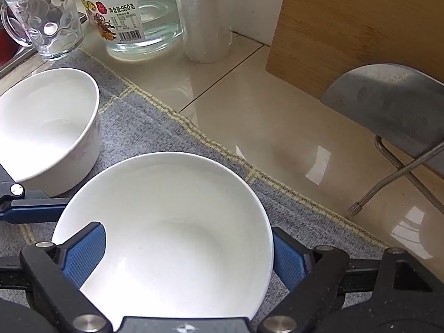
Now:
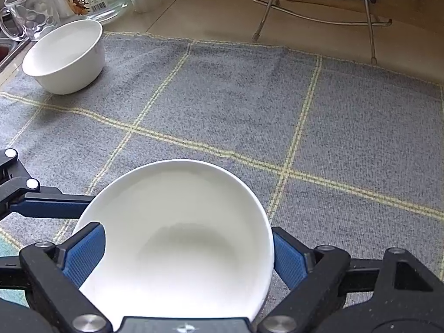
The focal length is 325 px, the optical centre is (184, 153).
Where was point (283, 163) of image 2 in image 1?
out of view
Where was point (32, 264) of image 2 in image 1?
on the gripper
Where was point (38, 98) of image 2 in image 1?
hidden
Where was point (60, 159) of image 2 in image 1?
out of view
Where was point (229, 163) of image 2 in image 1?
out of view
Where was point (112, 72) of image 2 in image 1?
hidden
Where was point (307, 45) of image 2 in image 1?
[423, 252]
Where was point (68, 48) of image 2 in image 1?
[57, 107]
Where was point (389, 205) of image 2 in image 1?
out of view
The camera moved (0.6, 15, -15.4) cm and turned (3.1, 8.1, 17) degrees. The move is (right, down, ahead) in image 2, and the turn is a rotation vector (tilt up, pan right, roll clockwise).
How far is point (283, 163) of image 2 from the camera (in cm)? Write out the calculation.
In image 1: out of view, so can't triangulate
Depth ≈ 25.3 cm
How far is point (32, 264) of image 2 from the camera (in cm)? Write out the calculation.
In image 1: it moves with the camera, so can't triangulate
Depth ≈ 7.5 cm
